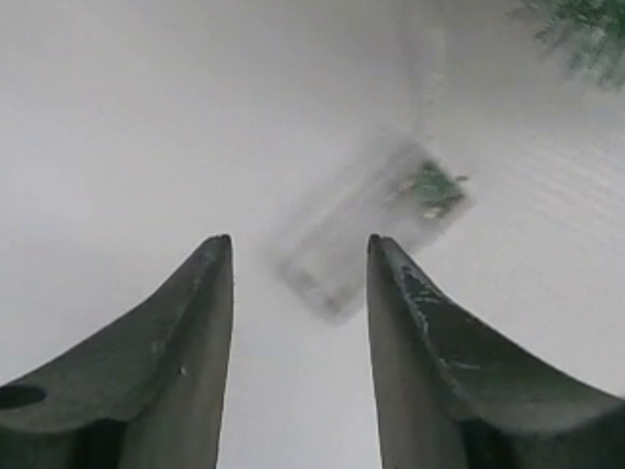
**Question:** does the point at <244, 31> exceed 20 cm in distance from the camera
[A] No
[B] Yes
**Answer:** B

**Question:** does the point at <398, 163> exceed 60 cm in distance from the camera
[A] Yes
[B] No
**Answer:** B

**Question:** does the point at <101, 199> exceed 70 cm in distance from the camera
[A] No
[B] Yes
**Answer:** A

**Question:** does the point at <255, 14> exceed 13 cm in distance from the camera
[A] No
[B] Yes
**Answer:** B

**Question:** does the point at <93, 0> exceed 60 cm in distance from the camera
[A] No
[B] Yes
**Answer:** A

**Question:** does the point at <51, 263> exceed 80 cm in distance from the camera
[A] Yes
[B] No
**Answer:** B

